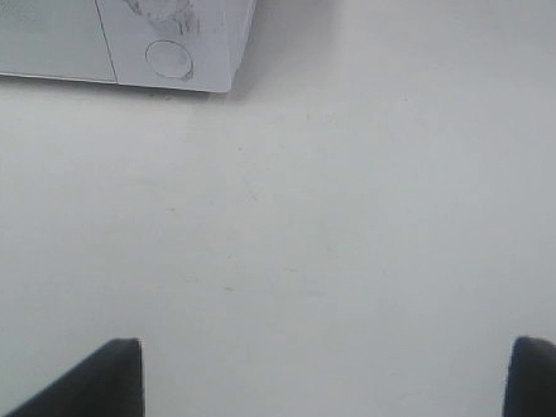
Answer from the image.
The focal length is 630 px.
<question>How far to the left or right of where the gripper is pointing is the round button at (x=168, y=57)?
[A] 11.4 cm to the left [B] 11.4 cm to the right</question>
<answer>[A] 11.4 cm to the left</answer>
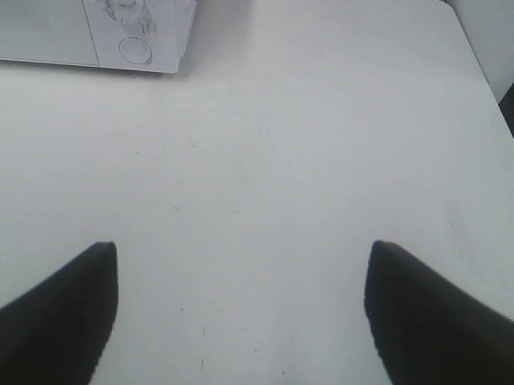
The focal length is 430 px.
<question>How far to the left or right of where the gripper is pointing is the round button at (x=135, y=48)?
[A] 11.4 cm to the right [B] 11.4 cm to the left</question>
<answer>[B] 11.4 cm to the left</answer>
